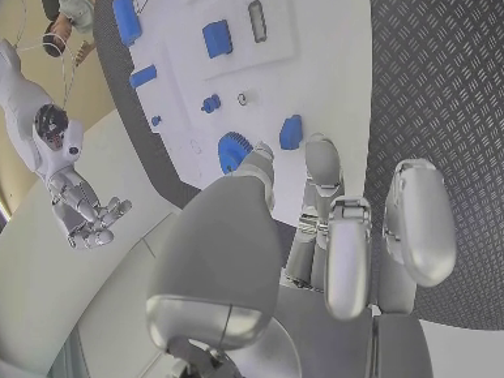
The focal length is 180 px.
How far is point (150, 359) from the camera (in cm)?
70.3
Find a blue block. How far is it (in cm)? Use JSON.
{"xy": [217, 37], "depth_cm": 11.3}
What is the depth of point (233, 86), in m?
0.159
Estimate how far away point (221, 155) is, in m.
0.205
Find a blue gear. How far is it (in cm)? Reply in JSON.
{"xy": [233, 147], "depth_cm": 19.3}
